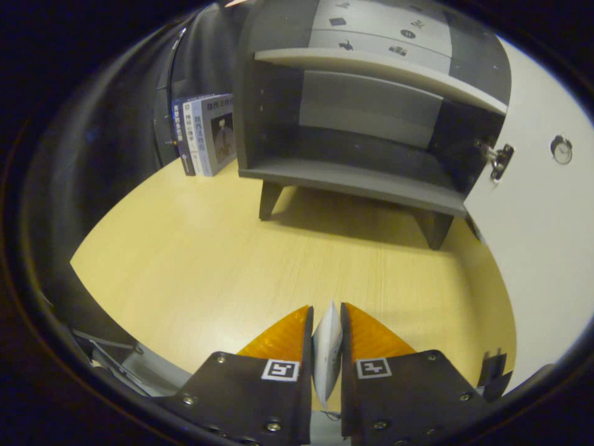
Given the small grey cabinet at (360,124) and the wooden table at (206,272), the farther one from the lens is the small grey cabinet.
